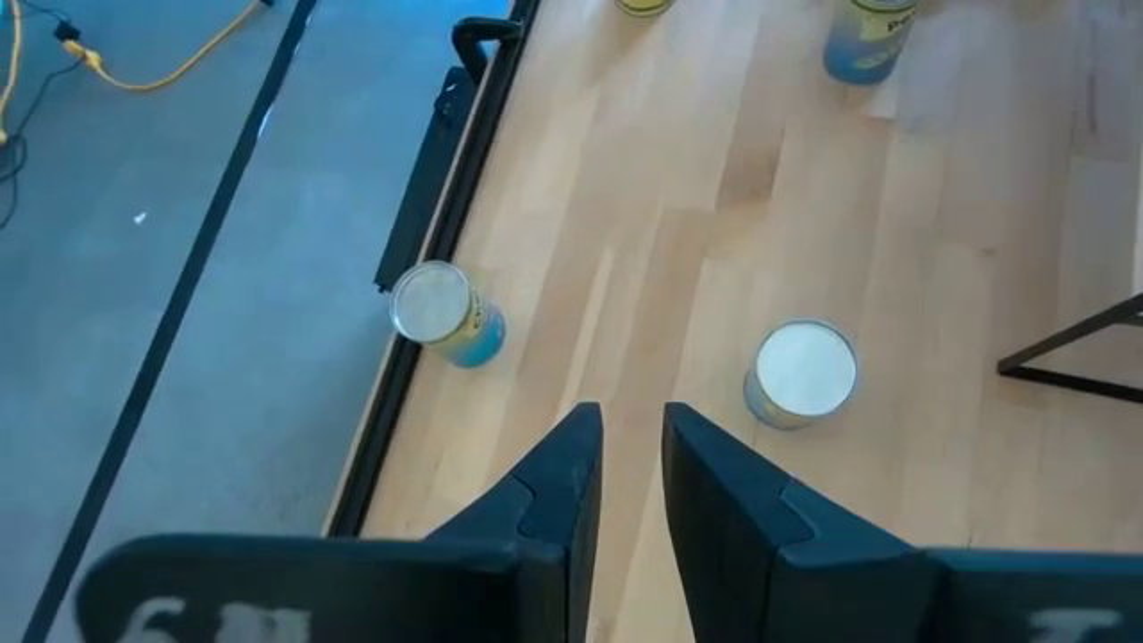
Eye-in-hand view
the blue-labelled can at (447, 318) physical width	6.0 centimetres
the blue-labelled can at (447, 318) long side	11.0 centimetres
